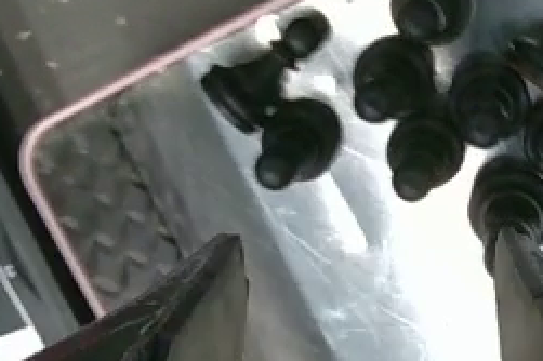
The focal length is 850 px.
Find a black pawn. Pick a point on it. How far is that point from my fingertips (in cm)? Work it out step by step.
Where the fingertips would meet: at (370, 249), depth: about 14.9 cm
Black pawn: at (245, 89), depth: about 21.2 cm
Forward = object depth - fingertip depth = 21.2 - 14.9 = 6.3 cm
Right of the fingertips: about -3.3 cm
Down from the fingertips: about -3.1 cm
Straight-line distance = sqrt(forward^2 + right^2 + down^2) = sqrt(6.3^2 + (-3.3)^2 + (-3.1)^2) = 7.8 cm
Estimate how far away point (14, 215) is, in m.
0.235
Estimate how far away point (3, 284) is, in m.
0.242
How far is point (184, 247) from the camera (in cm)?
24.9
